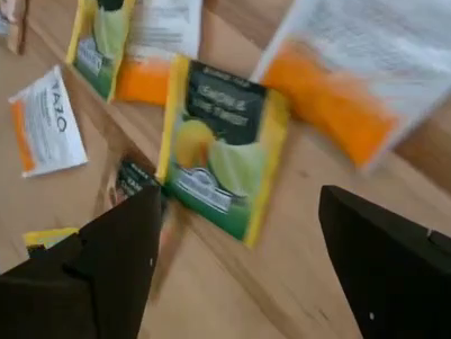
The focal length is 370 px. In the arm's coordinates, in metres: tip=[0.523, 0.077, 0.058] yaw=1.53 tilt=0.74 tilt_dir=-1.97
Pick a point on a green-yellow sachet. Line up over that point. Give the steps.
Green-yellow sachet: at (217, 148)
Where the gripper would land: (325, 171)
Offset right in the picture: about -0.047 m
Offset up in the picture: about 0.006 m
Picture right, in the arm's axes = (cos(yaw), sin(yaw)) = (cos(1.53), sin(1.53)) = (0.041, 0.999)
Picture up, in the arm's axes = (-sin(yaw), cos(yaw)) = (-0.999, 0.041)
Move = offset right * picture right + offset up * picture up = -0.047 * (0.041, 0.999) + 0.006 * (-0.999, 0.041) = (-0.008, -0.047) m
New position = tip + move = (0.523, 0.077) + (-0.008, -0.047) = (0.515, 0.030) m
Distance to move = sqrt((-0.008)^2 + (-0.047)^2) = 0.048 m
Lined up before the move (within 0.02 m)? 0.048 >= 0.02, so no
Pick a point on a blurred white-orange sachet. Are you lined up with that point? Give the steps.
Blurred white-orange sachet: at (375, 25)
Where the gripper would land: (325, 171)
Offset right in the picture: about 0.017 m
Offset up in the picture: about 0.056 m
Picture right, in the arm's axes = (cos(yaw), sin(yaw)) = (cos(1.53), sin(1.53)) = (0.041, 0.999)
Picture up, in the arm's axes = (-sin(yaw), cos(yaw)) = (-0.999, 0.041)
Move = offset right * picture right + offset up * picture up = 0.017 * (0.041, 0.999) + 0.056 * (-0.999, 0.041) = (-0.055, 0.019) m
New position = tip + move = (0.523, 0.077) + (-0.055, 0.019) = (0.468, 0.096) m
Distance to move = sqrt((-0.055)^2 + 0.019^2) = 0.058 m
Lined up (within 0.02 m)? 0.058 >= 0.02, so no
